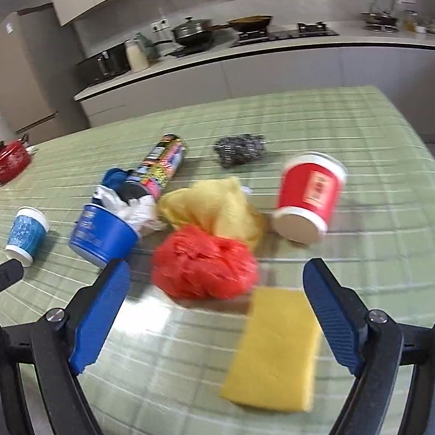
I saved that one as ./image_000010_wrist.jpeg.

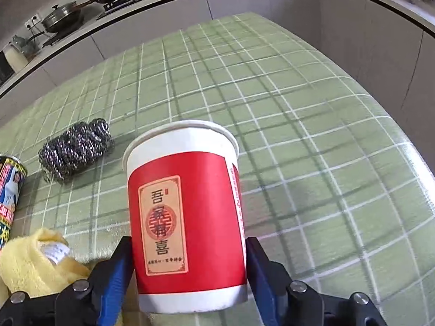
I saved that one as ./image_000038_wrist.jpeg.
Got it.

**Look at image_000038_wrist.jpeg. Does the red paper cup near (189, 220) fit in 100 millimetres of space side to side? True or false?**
True.

